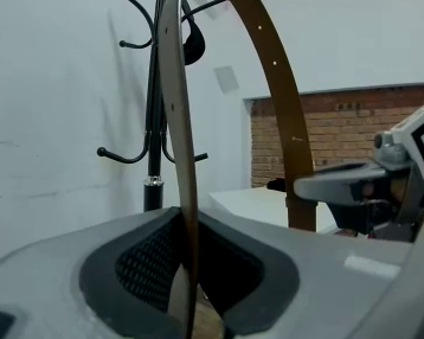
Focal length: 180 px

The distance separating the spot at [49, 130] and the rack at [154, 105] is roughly 0.342 m.
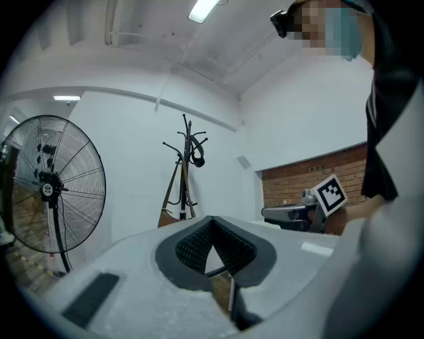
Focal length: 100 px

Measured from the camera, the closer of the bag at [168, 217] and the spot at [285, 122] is the bag at [168, 217].
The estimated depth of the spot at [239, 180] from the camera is 1.475 m.
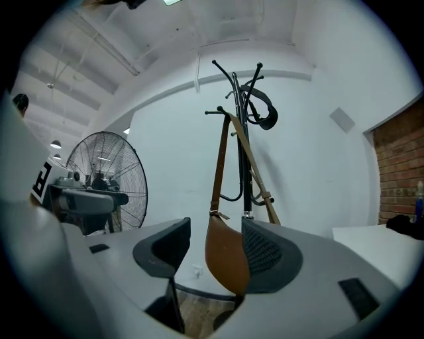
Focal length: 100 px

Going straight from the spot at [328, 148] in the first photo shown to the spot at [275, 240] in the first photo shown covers 1.521 m.
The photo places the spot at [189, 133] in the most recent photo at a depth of 0.808 m.
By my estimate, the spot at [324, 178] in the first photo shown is 0.188 m from the camera.
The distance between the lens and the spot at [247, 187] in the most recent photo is 0.363 m.
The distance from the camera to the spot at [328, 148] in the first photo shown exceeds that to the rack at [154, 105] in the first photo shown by 0.901 m.
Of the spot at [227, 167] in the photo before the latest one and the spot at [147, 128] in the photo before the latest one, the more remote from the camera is the spot at [227, 167] in the photo before the latest one.
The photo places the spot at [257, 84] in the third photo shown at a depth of 0.729 m.
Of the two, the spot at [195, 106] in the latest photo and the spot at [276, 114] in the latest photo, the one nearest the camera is the spot at [276, 114] in the latest photo.
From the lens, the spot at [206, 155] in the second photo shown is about 1.243 m away.
